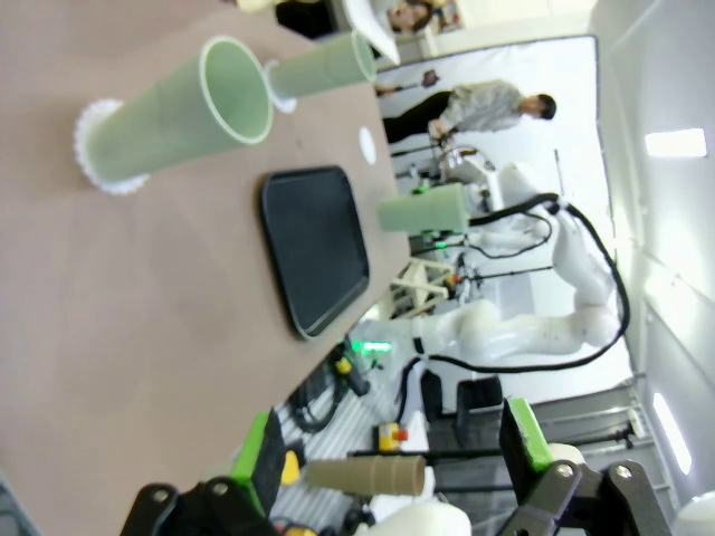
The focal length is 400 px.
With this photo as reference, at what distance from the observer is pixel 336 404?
1.01 meters

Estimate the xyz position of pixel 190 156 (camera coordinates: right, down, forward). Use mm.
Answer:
(-137, -105, 288)

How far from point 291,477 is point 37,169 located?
719mm

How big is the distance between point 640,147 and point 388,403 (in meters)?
3.23

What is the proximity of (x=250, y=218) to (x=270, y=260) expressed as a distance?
71 millimetres

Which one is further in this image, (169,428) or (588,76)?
(588,76)

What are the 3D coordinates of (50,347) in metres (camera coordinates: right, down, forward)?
(-0.250, 0.047, 0.253)

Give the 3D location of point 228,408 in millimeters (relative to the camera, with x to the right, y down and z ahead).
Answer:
(-163, 142, 452)

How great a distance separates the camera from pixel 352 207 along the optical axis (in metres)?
0.86

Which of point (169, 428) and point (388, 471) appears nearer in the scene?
point (169, 428)

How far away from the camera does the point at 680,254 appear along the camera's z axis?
8.072 ft

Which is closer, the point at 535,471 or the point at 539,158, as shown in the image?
the point at 535,471

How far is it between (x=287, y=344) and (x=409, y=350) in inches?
24.92

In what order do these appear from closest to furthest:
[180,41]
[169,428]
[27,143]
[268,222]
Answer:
[27,143] → [169,428] → [180,41] → [268,222]

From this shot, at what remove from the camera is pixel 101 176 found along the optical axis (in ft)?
1.00

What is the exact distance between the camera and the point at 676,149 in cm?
216.9

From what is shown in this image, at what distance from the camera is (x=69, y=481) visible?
0.24 metres

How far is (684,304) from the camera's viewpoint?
2489 millimetres

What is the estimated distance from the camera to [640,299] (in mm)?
3563

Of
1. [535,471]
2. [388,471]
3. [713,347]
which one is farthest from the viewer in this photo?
[713,347]

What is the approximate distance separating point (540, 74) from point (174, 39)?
3.11 metres

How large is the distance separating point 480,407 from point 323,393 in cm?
308.2

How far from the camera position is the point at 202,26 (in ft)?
1.45
